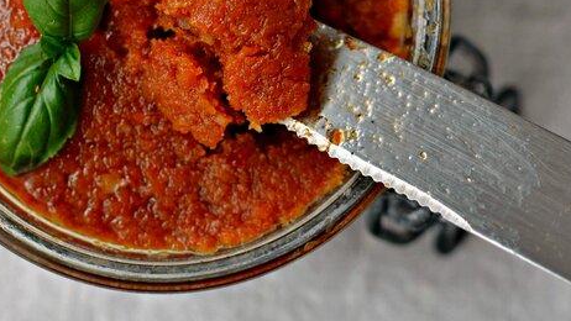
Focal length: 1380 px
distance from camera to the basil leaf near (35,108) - 21.7cm
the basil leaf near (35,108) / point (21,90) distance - 0.4cm
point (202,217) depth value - 22.4cm
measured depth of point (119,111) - 22.4cm
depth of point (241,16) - 20.3cm
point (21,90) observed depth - 21.9cm
